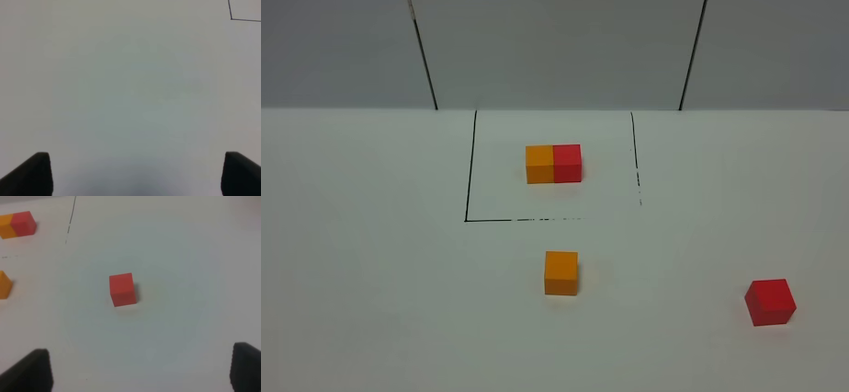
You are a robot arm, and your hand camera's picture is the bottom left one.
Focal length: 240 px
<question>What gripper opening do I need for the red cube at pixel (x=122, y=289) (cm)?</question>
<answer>4.0 centimetres</answer>
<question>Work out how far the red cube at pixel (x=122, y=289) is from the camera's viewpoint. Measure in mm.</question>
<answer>391 millimetres</answer>
